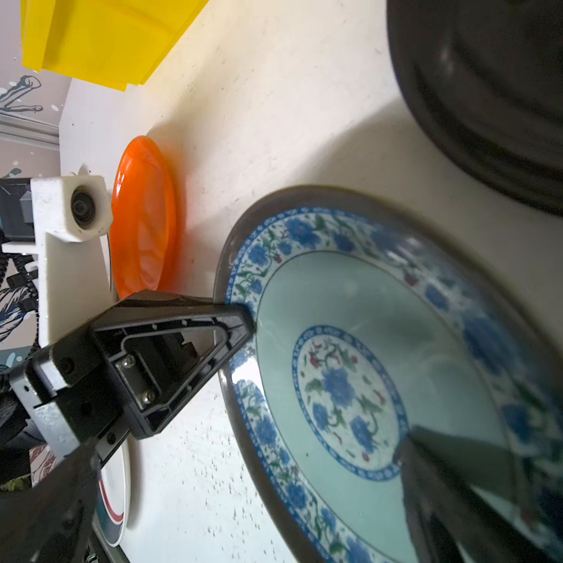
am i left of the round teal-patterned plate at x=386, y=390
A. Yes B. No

A

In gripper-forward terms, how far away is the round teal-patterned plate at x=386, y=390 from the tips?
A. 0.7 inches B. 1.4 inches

A

